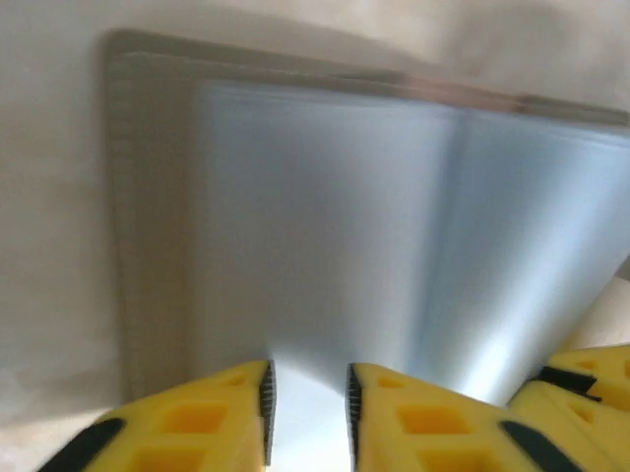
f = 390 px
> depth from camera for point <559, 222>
~13 cm
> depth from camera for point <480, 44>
~10 cm
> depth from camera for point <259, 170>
~8 cm
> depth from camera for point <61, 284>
~7 cm
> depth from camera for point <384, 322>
~11 cm
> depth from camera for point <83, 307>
~8 cm
